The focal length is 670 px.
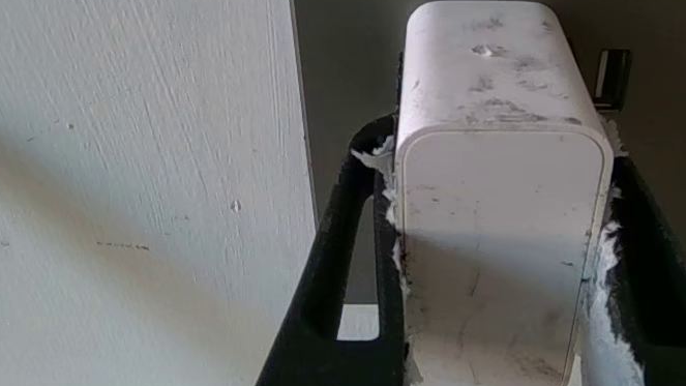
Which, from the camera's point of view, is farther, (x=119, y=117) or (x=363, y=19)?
(x=119, y=117)

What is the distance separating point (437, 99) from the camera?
0.319 feet

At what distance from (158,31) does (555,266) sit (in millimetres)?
96

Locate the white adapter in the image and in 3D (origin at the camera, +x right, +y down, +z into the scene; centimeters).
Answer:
(497, 200), at (2.3, 0.1, 9.6)

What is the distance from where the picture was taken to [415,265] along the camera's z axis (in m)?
0.105

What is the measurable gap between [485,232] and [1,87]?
11.7 centimetres

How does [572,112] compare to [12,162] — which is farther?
[12,162]

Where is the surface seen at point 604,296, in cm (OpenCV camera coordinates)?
(3.6, 1.4, 9.0)

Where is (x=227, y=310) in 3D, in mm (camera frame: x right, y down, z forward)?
(-31, 32, 191)

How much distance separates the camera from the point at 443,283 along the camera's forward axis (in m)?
0.106

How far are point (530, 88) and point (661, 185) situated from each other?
0.063 m

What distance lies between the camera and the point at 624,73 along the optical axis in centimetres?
12.7

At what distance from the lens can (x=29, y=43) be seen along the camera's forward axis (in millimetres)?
152

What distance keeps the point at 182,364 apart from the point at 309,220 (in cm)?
6.8

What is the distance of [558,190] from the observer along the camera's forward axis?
94mm

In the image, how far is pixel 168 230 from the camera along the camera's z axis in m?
0.177

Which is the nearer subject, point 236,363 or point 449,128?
point 449,128

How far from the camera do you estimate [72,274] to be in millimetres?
189
